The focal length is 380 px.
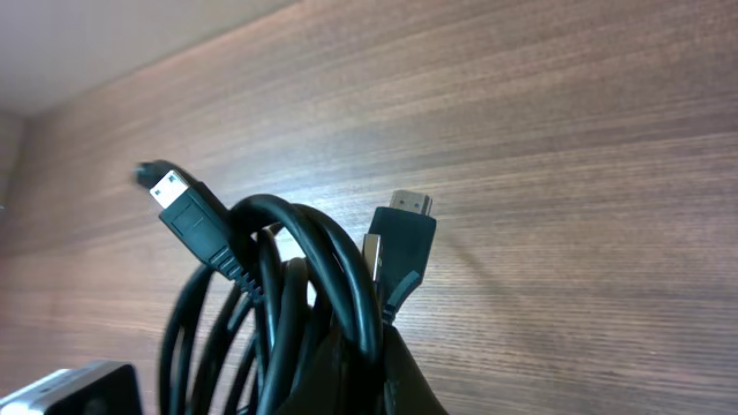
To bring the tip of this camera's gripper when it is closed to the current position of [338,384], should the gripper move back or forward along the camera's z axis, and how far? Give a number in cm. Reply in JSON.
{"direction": "back", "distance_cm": 2.9}

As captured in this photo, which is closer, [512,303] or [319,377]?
[319,377]

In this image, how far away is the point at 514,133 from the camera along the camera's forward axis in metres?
0.28

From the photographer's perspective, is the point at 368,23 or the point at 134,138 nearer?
the point at 368,23

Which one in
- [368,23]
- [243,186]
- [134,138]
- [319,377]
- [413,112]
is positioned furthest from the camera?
[134,138]

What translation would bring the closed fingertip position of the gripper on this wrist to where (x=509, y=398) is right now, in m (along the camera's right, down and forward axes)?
(0.095, 0.091, 0.149)

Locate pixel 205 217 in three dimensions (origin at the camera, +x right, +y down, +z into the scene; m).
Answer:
(-0.049, 0.003, 0.115)

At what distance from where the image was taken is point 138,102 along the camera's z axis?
550 millimetres

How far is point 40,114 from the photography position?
27.73 inches

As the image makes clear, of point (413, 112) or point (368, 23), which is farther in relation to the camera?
point (368, 23)

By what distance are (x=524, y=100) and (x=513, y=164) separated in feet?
0.17

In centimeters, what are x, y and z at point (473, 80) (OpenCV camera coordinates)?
(9.0, -10.5, 31.1)

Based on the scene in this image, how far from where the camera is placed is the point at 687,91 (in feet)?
0.79

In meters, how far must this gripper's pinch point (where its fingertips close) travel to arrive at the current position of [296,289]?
0.03

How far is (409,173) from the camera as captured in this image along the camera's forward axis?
0.32 meters

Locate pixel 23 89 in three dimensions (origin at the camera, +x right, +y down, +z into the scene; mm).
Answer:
(-583, -200, 633)

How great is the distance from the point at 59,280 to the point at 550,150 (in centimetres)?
64.6

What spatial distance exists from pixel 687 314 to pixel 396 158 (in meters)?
0.22

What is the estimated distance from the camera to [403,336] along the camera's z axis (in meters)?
0.28

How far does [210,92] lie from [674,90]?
46.7cm

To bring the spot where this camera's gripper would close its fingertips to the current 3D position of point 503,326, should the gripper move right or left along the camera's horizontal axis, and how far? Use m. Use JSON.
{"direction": "right", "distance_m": 0.095}

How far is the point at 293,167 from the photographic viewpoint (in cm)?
37.8

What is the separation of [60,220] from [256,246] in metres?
0.63

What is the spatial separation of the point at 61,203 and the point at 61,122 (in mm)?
171

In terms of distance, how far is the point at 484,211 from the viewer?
280mm

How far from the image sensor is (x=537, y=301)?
9.83 inches

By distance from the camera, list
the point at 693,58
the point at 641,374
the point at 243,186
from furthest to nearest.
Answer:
the point at 243,186
the point at 693,58
the point at 641,374
